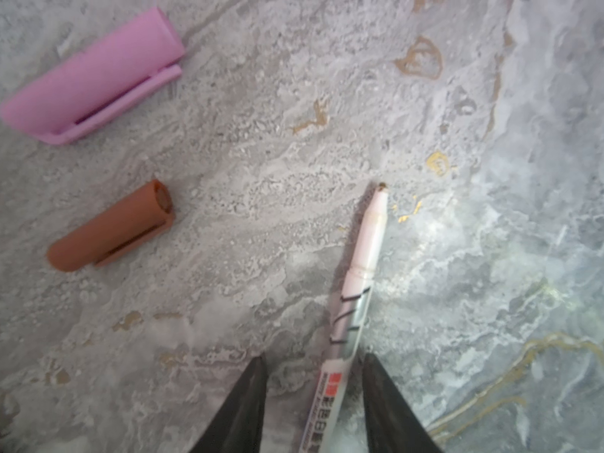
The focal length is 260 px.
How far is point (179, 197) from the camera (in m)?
0.09
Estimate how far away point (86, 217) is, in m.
0.09
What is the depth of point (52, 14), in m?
0.09
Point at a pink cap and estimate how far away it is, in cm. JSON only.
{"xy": [93, 78], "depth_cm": 7.8}
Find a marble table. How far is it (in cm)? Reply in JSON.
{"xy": [544, 196], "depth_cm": 9.5}
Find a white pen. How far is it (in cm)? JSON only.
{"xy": [364, 251], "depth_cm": 8.7}
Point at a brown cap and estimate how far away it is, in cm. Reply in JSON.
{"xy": [113, 229], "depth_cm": 8.2}
